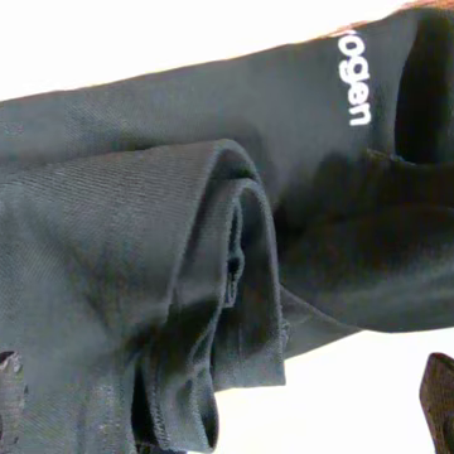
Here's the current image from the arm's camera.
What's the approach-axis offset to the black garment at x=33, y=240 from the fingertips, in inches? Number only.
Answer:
2.1
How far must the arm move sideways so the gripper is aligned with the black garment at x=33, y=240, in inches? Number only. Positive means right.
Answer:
-2.6
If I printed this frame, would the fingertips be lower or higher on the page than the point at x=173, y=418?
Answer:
higher
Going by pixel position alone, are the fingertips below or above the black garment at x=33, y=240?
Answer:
below
